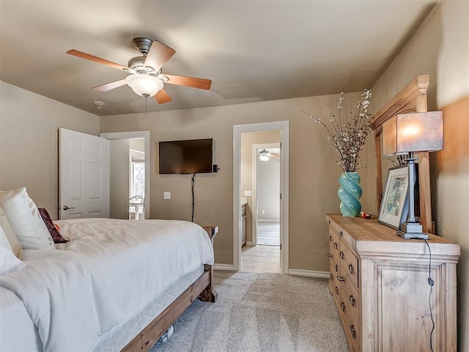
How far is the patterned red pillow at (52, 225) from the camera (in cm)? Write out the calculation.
Opposite edges: (37, 208), (63, 243)
True span ≈ 30.1 cm
Apparent span = √((63 - 37)² + (243 - 208)²) = 44 px
Focal length ≈ 250 px
Distance from the camera = focal length × true span / apparent span = 250 × 30.1 / 44 = 171.0 cm
